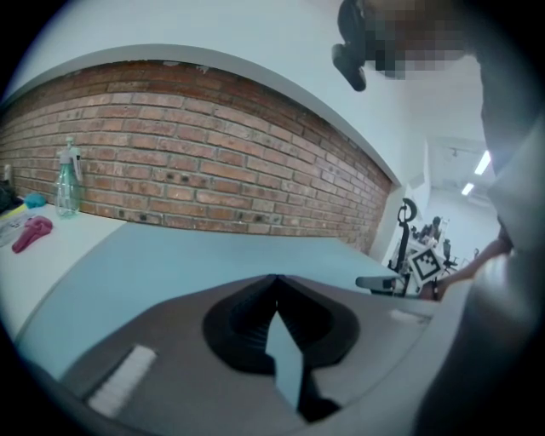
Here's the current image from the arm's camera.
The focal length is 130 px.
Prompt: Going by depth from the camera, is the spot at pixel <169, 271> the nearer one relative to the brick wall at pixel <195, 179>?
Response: Yep.

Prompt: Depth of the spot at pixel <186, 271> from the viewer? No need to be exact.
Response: 282 millimetres.

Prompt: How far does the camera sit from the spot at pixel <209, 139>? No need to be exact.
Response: 414 millimetres.

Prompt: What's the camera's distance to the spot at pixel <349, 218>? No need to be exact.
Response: 943 millimetres.

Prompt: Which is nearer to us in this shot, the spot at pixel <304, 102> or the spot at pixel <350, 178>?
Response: The spot at pixel <304, 102>.

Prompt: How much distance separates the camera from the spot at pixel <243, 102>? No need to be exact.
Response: 413 millimetres.

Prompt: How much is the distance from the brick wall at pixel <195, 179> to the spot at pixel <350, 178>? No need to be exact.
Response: 925 millimetres.

